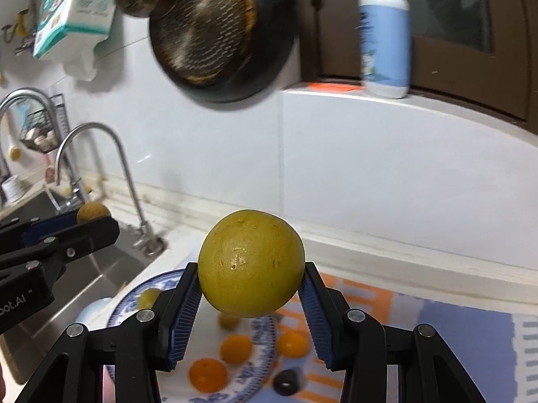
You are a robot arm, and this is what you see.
Input: quick check: the blue-and-white plate or the yellow fruit at <251, 257> closer to cam?
Output: The yellow fruit, by the look of it.
Input: What does the yellow fruit at <251, 257> measure across?
Output: Best guess: 4.6 centimeters.
Input: Straight-line distance, the yellow fruit at <251, 257> to the blue-and-white plate at <182, 401>?
Output: Estimated: 21.8 centimeters.
